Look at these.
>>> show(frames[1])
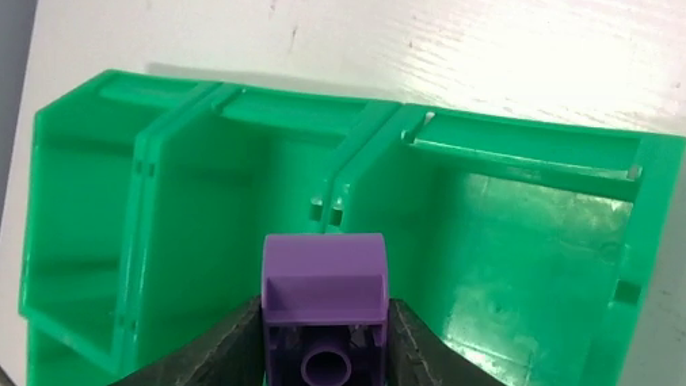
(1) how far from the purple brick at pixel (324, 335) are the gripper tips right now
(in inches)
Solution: 0.3 inches.
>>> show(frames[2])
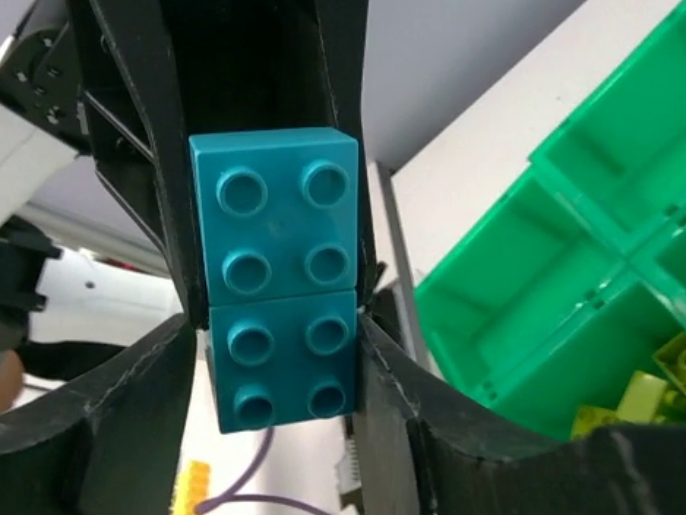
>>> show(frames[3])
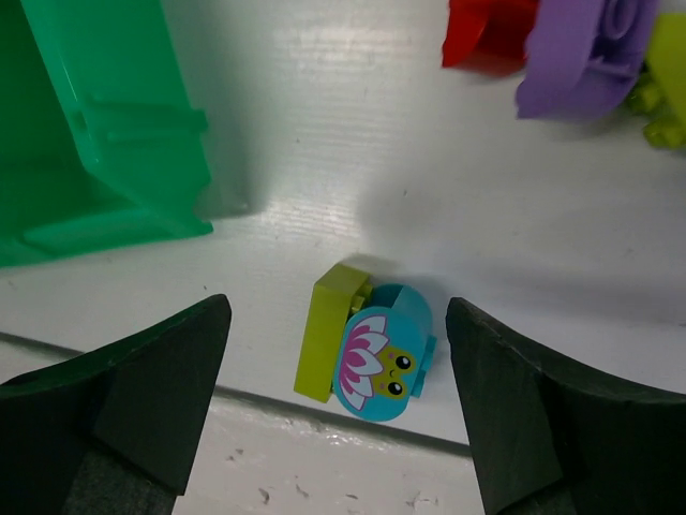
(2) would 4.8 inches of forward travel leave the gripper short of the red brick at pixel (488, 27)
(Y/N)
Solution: N.
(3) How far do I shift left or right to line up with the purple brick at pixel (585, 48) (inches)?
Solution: Right by 2.8 inches.
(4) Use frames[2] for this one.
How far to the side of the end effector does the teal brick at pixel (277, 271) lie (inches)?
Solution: Right by 0.1 inches.
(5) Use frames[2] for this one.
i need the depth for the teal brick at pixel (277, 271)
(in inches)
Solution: 4.7 inches.
